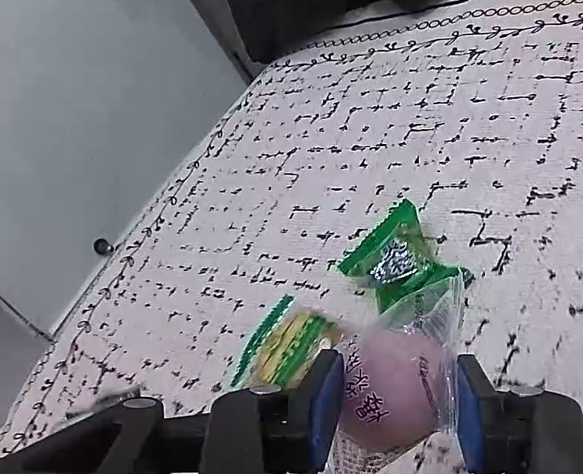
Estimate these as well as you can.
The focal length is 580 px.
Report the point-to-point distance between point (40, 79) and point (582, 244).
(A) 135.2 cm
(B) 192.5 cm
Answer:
A
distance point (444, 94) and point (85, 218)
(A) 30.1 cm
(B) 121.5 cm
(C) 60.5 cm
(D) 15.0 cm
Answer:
B
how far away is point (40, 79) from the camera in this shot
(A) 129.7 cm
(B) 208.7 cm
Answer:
A
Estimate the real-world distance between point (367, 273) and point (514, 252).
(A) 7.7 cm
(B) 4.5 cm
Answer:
A
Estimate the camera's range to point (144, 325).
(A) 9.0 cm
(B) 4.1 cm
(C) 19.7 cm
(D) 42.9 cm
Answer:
D
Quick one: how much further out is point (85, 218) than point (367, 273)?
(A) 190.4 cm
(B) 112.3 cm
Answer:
B
